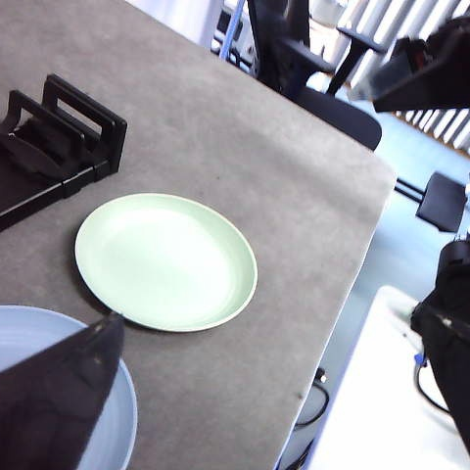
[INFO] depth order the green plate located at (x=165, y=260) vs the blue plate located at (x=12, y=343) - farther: The green plate
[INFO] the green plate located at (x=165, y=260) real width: 0.20 m
